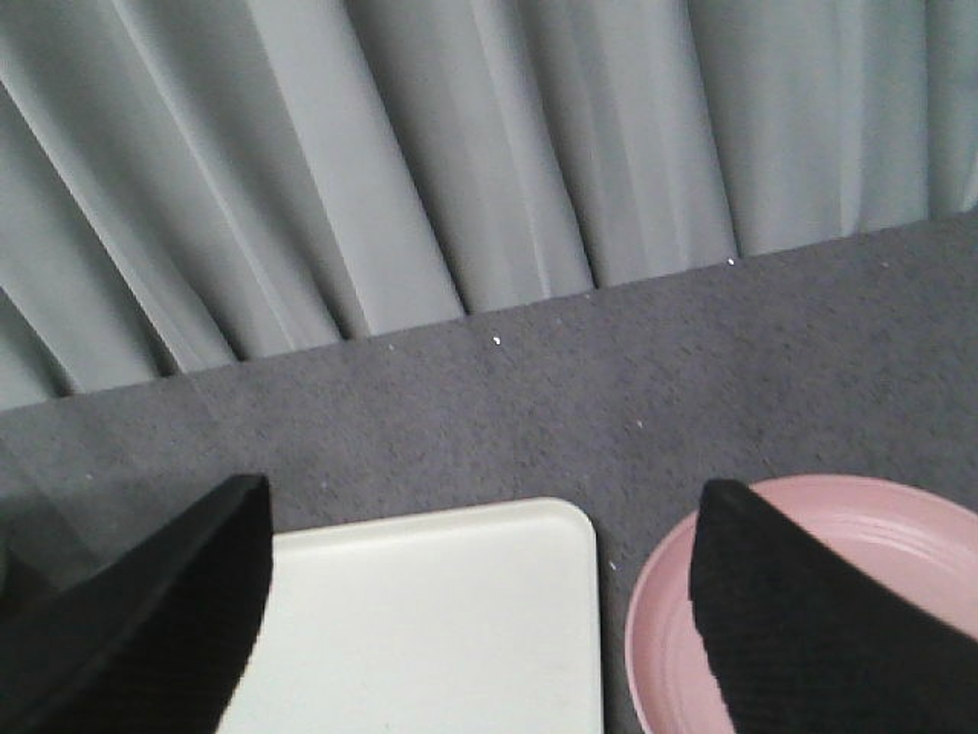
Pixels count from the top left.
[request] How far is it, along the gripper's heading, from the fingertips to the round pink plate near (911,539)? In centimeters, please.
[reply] ~22.5 centimetres.
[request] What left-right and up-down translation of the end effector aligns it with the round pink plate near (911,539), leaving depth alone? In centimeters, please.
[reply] Right by 22.1 centimetres, down by 16.3 centimetres.
